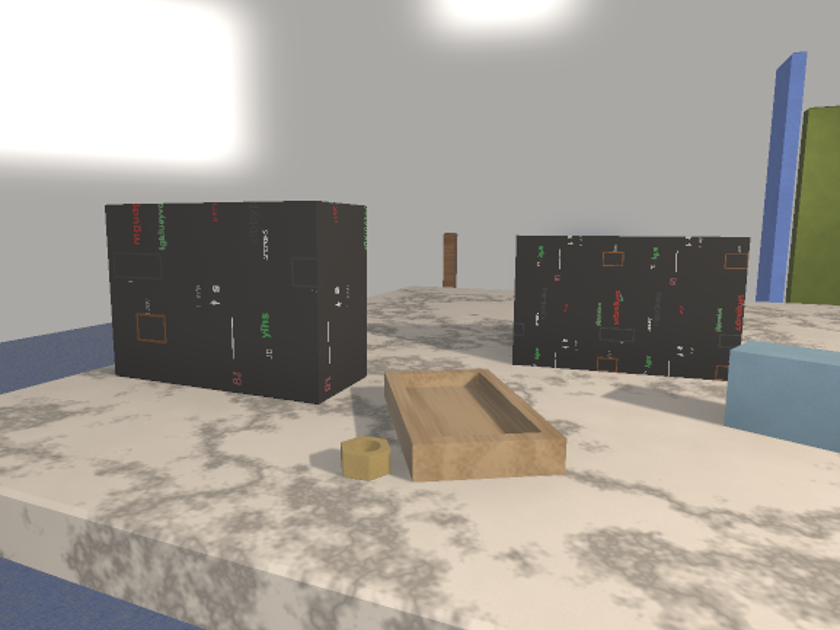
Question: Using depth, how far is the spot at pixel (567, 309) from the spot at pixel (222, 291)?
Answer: 23.2 cm

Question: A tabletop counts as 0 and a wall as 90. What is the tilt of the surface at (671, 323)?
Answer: 90 deg

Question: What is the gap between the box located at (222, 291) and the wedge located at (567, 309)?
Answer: 11.1 cm

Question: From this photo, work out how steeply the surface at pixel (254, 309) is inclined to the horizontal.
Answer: 90 deg

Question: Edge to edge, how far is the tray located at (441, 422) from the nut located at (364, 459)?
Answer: 0.8 cm

